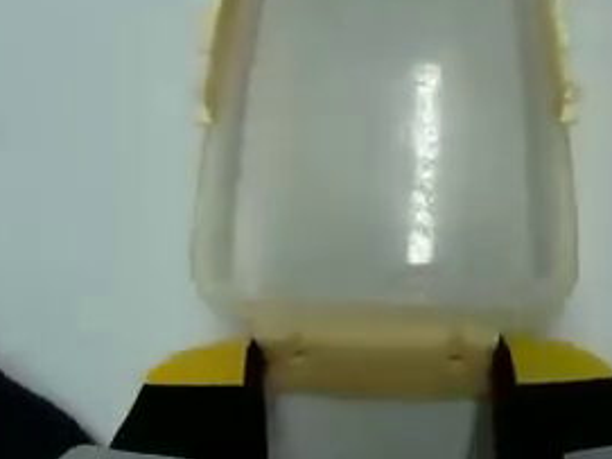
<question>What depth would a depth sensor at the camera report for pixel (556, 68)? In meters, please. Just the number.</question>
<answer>0.133</answer>
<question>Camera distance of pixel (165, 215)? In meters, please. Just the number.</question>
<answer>0.155</answer>
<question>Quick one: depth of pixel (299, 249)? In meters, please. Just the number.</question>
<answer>0.142</answer>
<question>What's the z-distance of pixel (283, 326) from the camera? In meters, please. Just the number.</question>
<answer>0.138</answer>
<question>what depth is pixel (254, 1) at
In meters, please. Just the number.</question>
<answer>0.158</answer>
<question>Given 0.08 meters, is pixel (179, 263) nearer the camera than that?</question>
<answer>No</answer>
